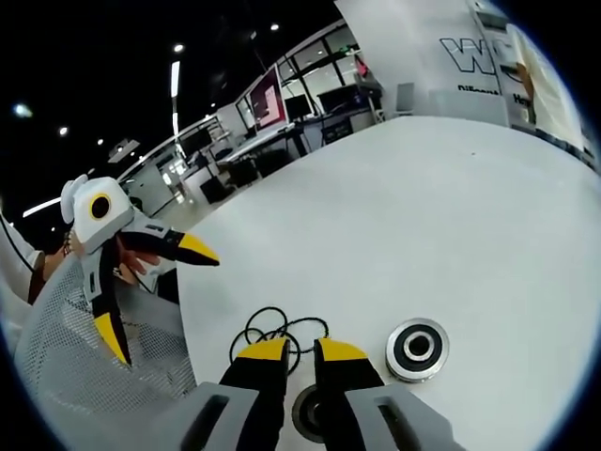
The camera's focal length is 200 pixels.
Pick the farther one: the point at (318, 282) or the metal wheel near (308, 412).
That's the point at (318, 282).
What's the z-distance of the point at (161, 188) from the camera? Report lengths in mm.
It's 3939 mm away.
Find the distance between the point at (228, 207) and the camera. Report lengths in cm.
Maybe 47.7 cm.
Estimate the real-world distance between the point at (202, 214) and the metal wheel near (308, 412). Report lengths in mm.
approx 3547 mm
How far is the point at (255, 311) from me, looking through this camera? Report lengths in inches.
It's about 7.3 in away.
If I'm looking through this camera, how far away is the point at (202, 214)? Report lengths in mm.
Estimated at 3120 mm.
